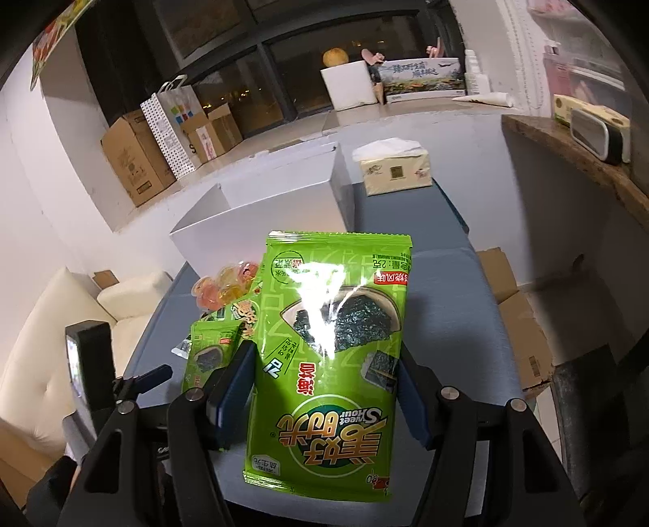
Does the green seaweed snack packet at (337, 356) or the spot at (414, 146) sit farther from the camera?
the spot at (414, 146)
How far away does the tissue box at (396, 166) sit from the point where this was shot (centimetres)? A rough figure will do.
approx. 41 centimetres
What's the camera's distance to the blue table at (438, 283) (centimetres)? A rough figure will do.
approx. 27 centimetres
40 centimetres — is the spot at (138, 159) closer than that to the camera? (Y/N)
N
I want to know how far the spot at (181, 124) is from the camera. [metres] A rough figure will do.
approx. 0.74 metres
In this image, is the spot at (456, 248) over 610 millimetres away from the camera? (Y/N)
N
